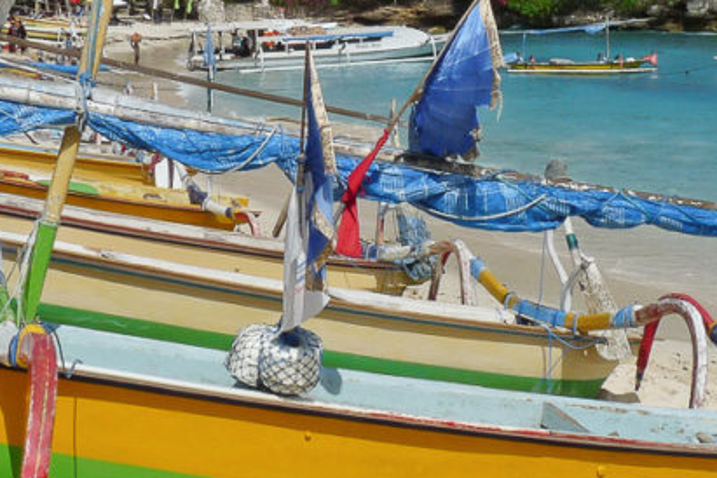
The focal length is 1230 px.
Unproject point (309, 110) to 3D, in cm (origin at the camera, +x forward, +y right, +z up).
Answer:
(545, -22, 57)

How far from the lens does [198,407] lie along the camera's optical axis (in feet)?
18.7

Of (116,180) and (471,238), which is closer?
(116,180)

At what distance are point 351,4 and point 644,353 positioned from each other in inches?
2220

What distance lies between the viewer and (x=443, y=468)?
5927 millimetres

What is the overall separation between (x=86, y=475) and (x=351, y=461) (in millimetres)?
1249

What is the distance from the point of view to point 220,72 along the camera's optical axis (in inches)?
1741

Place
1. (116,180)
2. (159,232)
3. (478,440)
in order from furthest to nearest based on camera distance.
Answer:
(116,180)
(159,232)
(478,440)

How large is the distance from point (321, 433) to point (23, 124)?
4394mm

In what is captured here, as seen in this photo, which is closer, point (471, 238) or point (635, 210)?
point (635, 210)

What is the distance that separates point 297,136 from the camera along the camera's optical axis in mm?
8680

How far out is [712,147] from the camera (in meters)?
30.3

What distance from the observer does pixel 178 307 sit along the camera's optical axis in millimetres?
9081

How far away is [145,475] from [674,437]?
2.91m

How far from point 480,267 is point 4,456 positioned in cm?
531

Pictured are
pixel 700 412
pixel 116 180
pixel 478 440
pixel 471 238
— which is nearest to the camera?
pixel 478 440

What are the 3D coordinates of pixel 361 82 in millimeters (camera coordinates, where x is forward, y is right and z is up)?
(45577, 128, 5761)

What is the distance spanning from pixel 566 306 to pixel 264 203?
1215 cm

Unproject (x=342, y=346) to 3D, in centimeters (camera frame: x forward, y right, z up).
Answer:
(893, -11, -78)

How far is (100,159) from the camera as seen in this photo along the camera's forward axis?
1372 centimetres

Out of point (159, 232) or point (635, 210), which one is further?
point (159, 232)

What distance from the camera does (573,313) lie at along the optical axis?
9.20 m

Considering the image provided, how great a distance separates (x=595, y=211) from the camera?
789cm
